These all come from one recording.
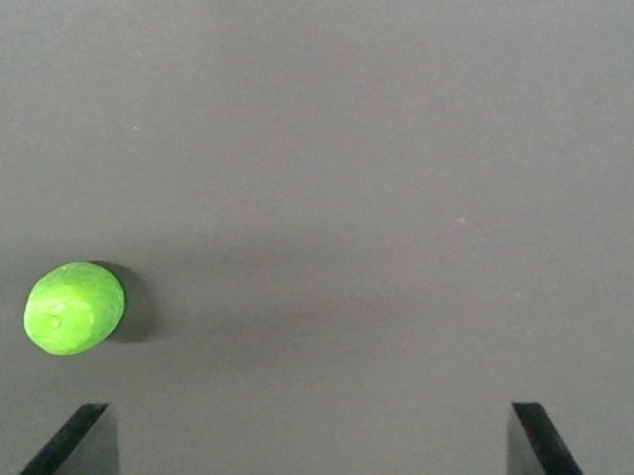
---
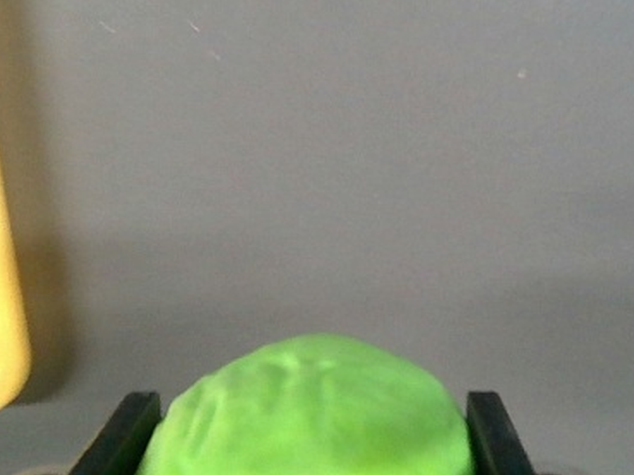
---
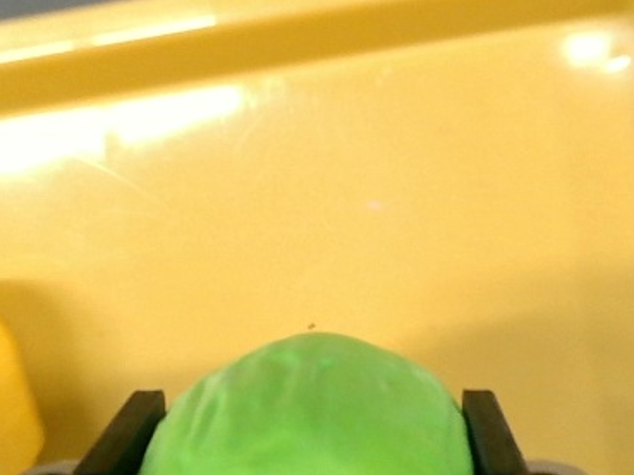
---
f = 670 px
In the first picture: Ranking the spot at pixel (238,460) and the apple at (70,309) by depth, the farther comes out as the spot at pixel (238,460).
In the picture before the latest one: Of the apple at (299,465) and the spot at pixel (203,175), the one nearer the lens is the apple at (299,465).
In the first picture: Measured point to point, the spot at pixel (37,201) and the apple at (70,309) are 11.3 cm apart.
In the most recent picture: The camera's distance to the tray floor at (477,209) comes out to 23.7 cm.
